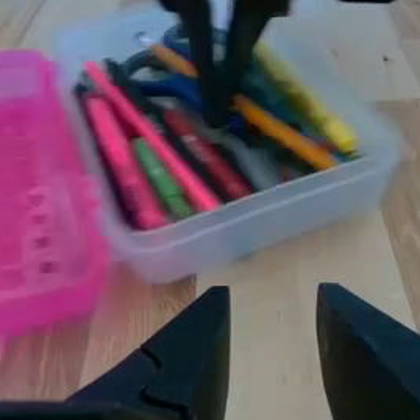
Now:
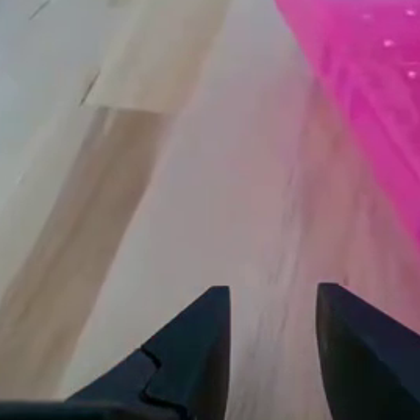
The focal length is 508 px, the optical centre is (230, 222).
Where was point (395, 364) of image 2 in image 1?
on the gripper
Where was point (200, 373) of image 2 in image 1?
on the gripper
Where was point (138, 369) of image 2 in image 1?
on the gripper
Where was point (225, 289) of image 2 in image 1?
on the gripper
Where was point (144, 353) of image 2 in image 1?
on the gripper
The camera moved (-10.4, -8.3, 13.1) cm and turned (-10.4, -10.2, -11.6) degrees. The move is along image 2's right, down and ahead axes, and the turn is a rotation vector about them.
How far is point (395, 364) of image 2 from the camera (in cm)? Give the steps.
Match in image 1: it moves with the camera, so can't triangulate
Depth ≈ 6.9 cm
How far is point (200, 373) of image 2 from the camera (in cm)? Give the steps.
Match in image 1: it moves with the camera, so can't triangulate
Depth ≈ 6.7 cm
